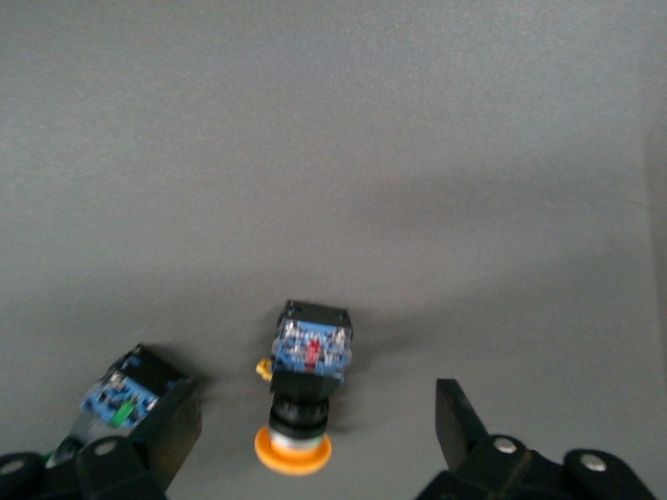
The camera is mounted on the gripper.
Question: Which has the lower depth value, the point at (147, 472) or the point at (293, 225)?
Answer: point at (147, 472)

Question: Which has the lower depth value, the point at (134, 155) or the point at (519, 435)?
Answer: point at (134, 155)

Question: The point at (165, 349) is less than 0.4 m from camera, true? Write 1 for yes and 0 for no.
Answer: 1

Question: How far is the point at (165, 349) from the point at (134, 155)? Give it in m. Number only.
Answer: 0.098

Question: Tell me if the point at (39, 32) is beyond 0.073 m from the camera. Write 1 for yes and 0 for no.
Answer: 1

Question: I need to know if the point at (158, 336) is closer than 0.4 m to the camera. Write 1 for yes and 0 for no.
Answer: 1

